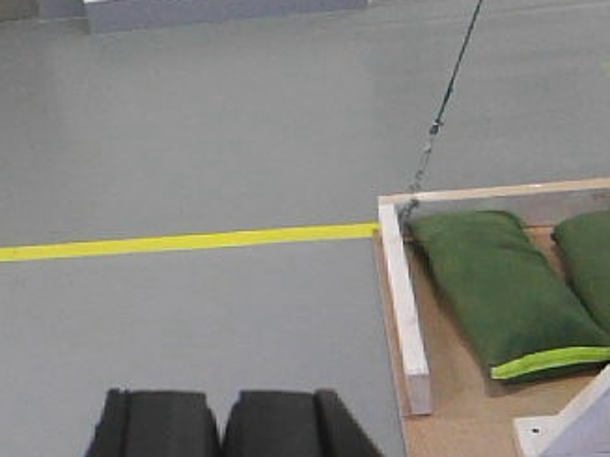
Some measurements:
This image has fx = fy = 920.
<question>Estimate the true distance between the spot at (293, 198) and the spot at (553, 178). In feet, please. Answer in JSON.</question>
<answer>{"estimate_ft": 1.8}</answer>
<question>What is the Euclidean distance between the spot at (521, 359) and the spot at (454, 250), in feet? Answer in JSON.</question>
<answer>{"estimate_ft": 0.9}</answer>
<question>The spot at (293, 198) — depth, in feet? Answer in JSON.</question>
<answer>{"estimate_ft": 6.7}</answer>
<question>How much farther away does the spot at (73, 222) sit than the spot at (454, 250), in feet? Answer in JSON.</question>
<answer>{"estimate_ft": 1.3}</answer>
